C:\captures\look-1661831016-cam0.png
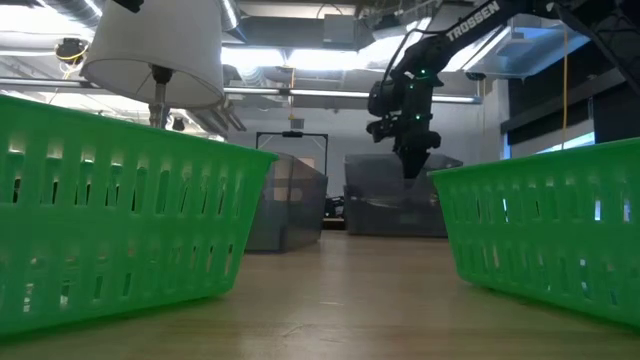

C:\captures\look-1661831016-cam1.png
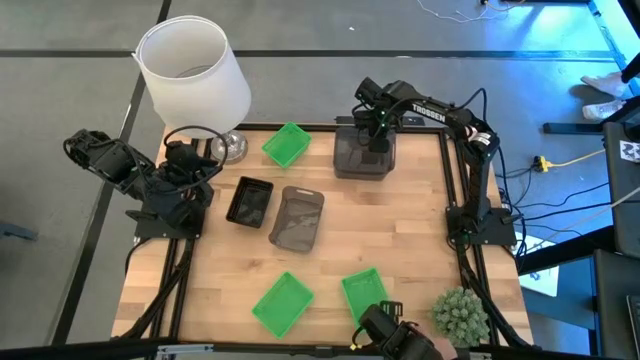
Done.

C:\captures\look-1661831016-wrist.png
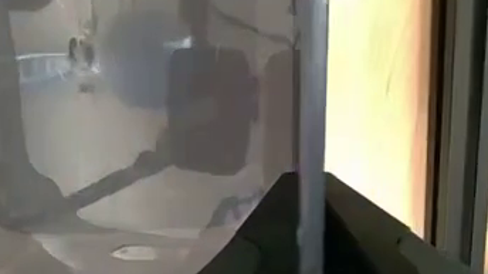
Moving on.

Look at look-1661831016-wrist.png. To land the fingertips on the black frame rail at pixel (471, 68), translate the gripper 7.6 cm right, 1.2 cm up and 8.5 cm forward.
